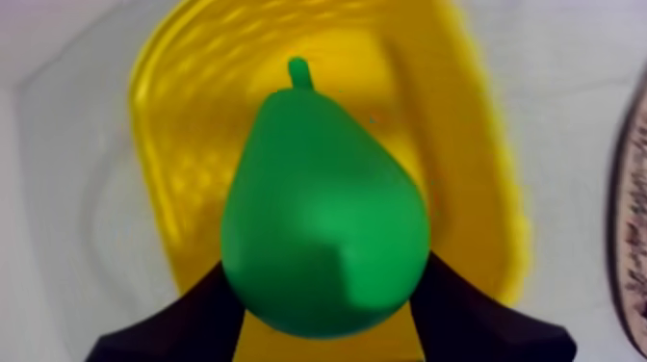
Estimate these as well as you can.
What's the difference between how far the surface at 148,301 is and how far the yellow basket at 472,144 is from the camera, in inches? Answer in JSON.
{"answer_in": 6.8}
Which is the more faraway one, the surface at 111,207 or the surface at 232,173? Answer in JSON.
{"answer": "surface at 111,207"}
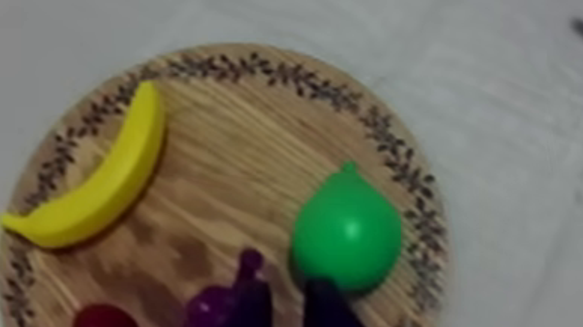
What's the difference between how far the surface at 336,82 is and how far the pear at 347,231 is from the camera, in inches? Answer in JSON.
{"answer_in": 4.2}
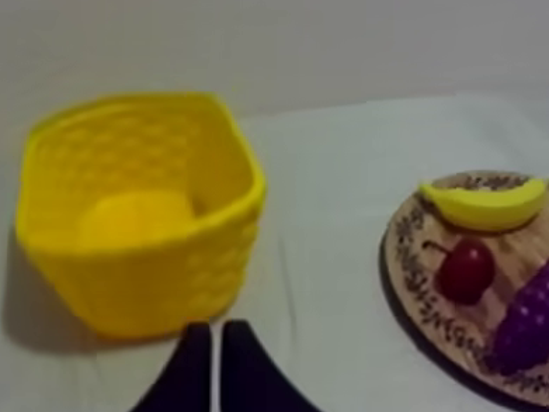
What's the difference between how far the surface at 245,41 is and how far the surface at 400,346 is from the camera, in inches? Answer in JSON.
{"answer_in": 9.9}
